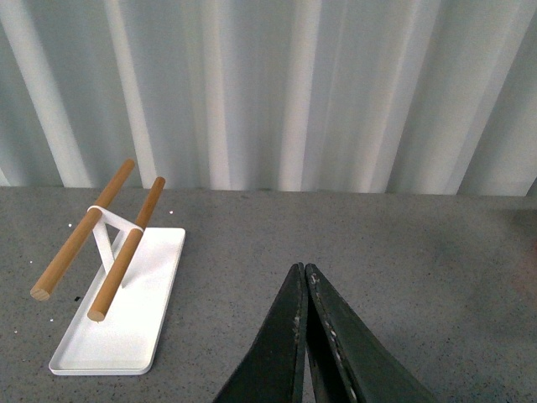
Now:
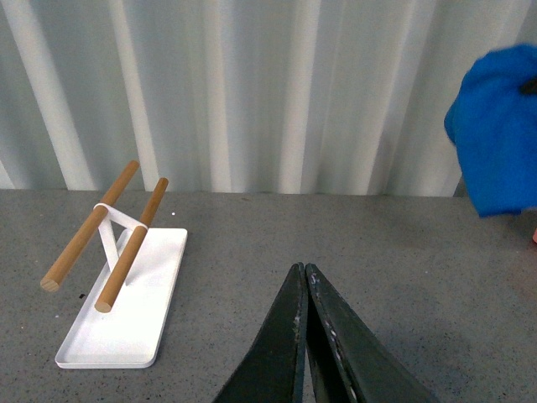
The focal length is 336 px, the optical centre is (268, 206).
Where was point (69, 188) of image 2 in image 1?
[65, 185]
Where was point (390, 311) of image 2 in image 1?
[392, 315]
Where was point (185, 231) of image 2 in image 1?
[182, 230]
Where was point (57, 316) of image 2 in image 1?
[52, 319]
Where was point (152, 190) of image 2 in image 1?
[149, 188]
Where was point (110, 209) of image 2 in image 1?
[104, 211]
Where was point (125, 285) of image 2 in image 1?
[121, 287]
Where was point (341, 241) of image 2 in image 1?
[342, 241]
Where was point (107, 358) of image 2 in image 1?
[103, 364]
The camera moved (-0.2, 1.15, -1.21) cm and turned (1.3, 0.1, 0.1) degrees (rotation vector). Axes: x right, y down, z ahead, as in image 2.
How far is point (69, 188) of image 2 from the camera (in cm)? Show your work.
In image 1: (65, 185)
Lens distortion: small
With the camera's turn undone = (65, 185) rotated by (-1.3, -0.1, -0.1) degrees = (64, 193)
Parallax in x = 64 - 69 = -5 px, too small to triangulate
Depth ≈ 67.5 cm
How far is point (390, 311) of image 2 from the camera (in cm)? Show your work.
In image 1: (392, 315)
Lens distortion: small
With the camera's turn undone = (392, 315) rotated by (-1.3, -0.1, -0.1) degrees = (392, 323)
Parallax in y = 323 - 311 = 12 px
Pixels from centre = 323 - 206 = 117 px
Depth = (focal length × move down - pixels from centre × move ahead) / parallax = (336 × 1.15 - 117 × (-1.21)) / 12 = (386.4 - (-141.57)) / 12 = 527.97 / 12 = 44.0 cm
